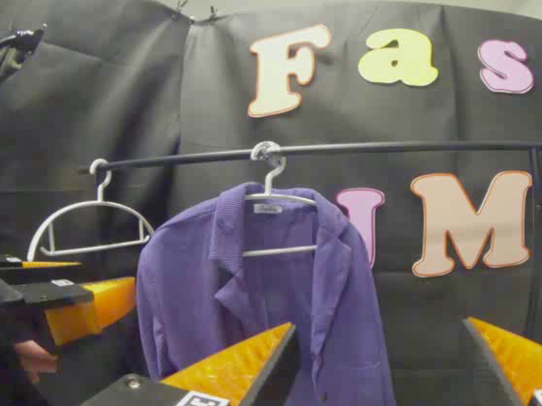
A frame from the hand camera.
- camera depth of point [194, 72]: 40.0 inches
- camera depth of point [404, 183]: 30.4 inches
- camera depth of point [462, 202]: 27.4 inches
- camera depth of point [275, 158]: 20.1 inches
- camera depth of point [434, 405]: 27.5 inches
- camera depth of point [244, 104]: 37.4 inches
